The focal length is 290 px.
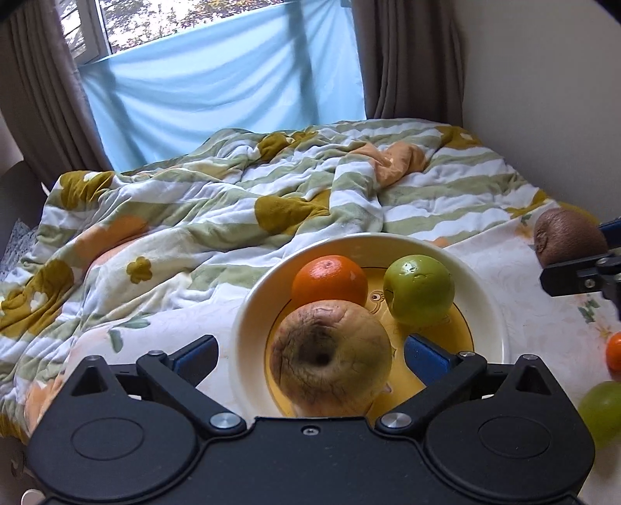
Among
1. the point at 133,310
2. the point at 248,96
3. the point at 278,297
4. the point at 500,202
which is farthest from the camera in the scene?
the point at 248,96

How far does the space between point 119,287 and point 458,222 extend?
0.72m

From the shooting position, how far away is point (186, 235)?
1.951ft

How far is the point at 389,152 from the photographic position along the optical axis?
76.9 cm

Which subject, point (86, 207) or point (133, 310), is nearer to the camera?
point (133, 310)

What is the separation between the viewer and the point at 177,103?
3.488 ft

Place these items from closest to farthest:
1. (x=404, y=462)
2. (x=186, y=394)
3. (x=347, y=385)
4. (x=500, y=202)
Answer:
1. (x=404, y=462)
2. (x=186, y=394)
3. (x=347, y=385)
4. (x=500, y=202)

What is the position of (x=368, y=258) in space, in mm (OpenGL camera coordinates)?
(51, 11, -251)

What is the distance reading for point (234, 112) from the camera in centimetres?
115.2

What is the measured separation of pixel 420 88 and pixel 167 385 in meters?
1.37

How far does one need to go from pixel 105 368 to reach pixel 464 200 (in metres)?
0.71

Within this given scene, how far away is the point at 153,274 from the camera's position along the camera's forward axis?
56.0 cm

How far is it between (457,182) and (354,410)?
0.69 metres

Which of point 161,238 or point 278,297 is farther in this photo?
point 161,238

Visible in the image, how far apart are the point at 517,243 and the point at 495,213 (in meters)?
0.28

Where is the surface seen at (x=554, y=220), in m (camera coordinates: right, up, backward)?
(0.139, 0.029, -0.119)

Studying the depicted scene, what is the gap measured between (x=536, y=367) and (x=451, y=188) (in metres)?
0.68

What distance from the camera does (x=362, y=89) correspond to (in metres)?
1.11

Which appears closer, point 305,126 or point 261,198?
point 261,198

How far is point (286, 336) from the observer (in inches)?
6.19

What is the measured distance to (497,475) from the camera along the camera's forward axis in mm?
37

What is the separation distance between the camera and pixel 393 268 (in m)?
0.20

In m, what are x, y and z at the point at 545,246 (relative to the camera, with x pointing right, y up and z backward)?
(0.133, 0.014, -0.124)
